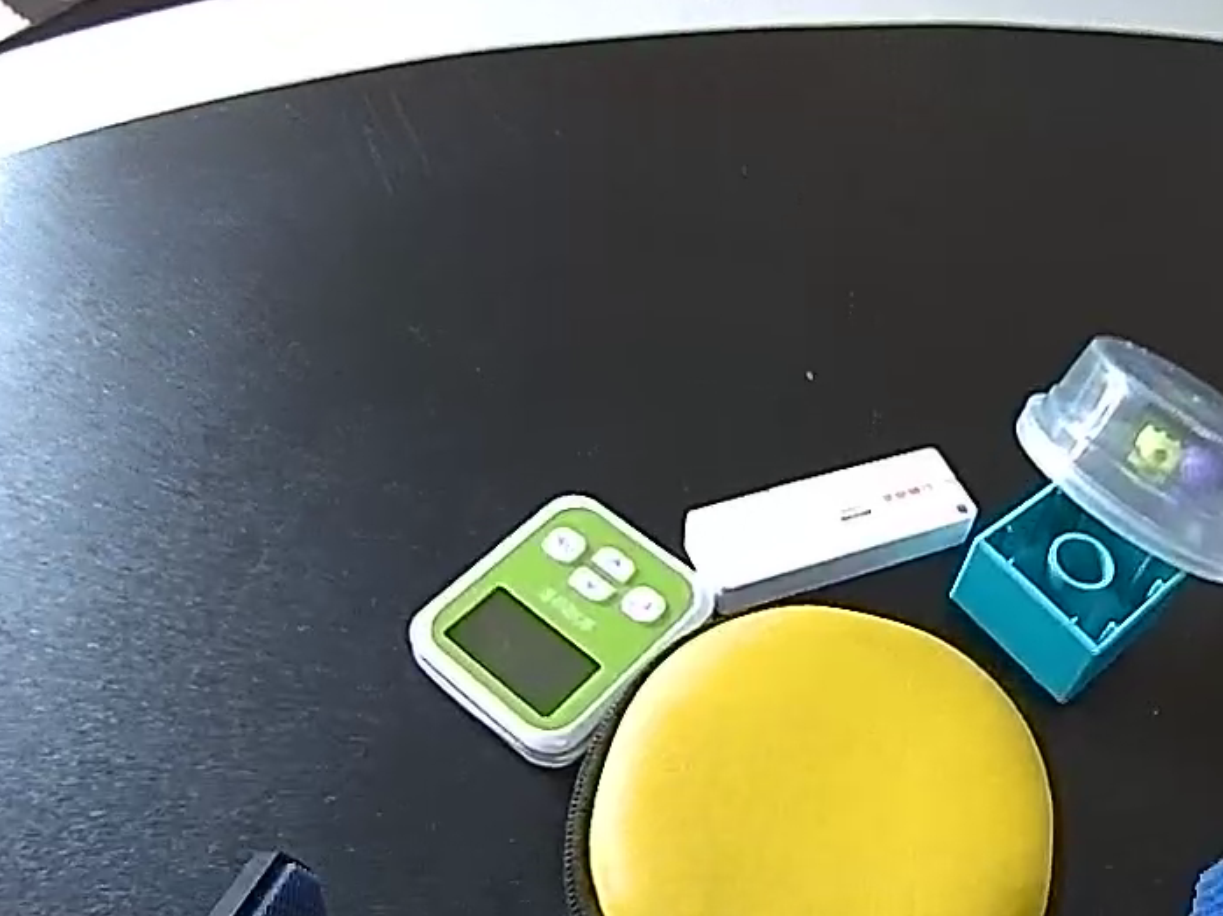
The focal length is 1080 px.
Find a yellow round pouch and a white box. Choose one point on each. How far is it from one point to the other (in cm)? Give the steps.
Yellow round pouch: at (817, 824), depth ~ 15.0 cm
White box: at (826, 517), depth ~ 20.8 cm
Offset across the image ~ 4.7 cm
Depth offset = 20.8 - 15.0 = 5.8 cm
Distance = sqrt(offset across the image**2 + depth offset**2) = sqrt(4.7**2 + 5.8**2) = 7.5 cm
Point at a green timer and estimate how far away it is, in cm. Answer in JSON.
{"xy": [556, 631], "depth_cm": 18.9}
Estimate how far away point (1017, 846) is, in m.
0.153
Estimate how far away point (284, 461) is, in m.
0.213
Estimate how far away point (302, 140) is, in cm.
28.6
